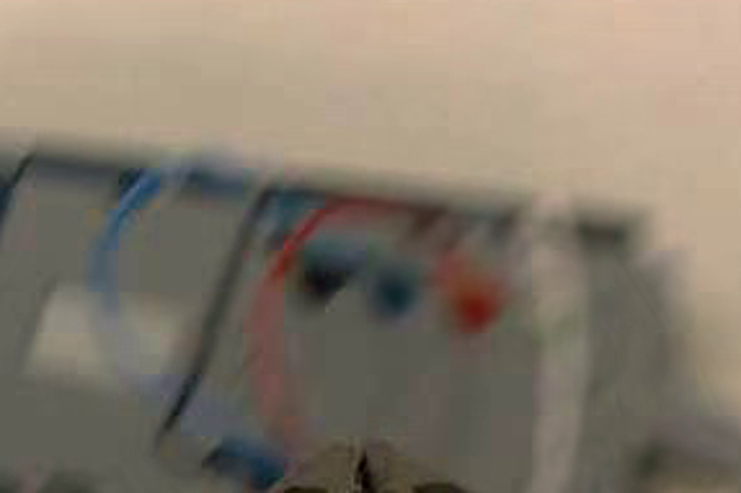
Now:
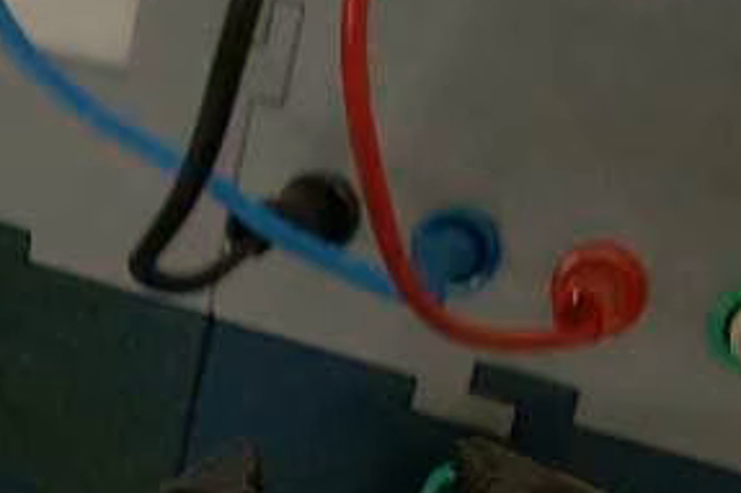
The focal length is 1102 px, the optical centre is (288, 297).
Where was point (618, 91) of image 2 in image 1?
[429, 404]
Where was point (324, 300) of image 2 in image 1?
out of view
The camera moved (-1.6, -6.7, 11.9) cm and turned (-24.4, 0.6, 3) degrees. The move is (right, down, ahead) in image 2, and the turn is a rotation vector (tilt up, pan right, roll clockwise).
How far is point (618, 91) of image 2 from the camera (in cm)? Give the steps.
Match in image 1: (429, 404)
Lens distortion: small
With the camera's turn undone = (429, 404) rotated by (24.4, -0.6, -3) degrees = (417, -87)
Disparity in x = 417 - 618 = -201 px
Pixels from centre = 417 - 288 = 129 px
Depth = (focal length * move right - pixels from centre * move ahead) / disparity = (1102 * (-1.6) - 129 * 11.9) / (-201) = (-1763.2 - 1535.1) / (-201) = -3298.3 / (-201) = 16.4 cm
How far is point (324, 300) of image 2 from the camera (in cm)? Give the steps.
Match in image 1: out of view, so can't triangulate
Estimated depth ~ 18.1 cm
